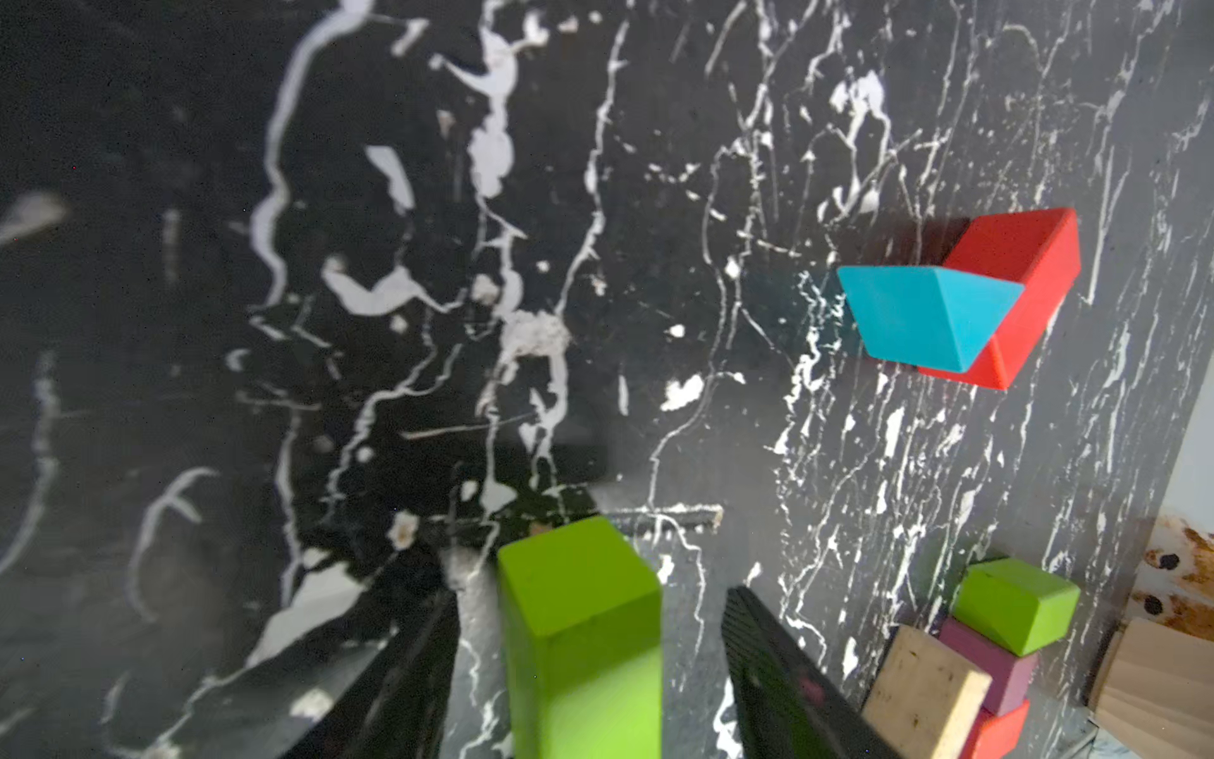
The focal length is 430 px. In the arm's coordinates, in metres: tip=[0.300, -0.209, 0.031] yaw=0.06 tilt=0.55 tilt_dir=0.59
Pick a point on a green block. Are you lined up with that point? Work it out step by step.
Green block: at (578, 630)
Where the gripper would land: (593, 612)
Offset right in the picture: about -0.010 m
Offset up in the picture: about 0.008 m, ignoring height (the point only appears below the landing spot because of the viewpoint)
Picture right, in the arm's axes = (cos(yaw), sin(yaw)) = (cos(0.06), sin(0.06)) = (0.998, 0.060)
Picture up, in the arm's axes = (-sin(yaw), cos(yaw)) = (-0.060, 0.998)
Move = offset right * picture right + offset up * picture up = -0.010 * (0.998, 0.060) + 0.008 * (-0.060, 0.998) = (-0.010, 0.007) m
Goal = tip + move = (0.300, -0.209) + (-0.010, 0.007) = (0.290, -0.202) m
Length of the move = sqrt((-0.010)^2 + 0.007^2) = 0.012 m
Lined up (within 0.02 m)? 0.012 < 0.02, so yes
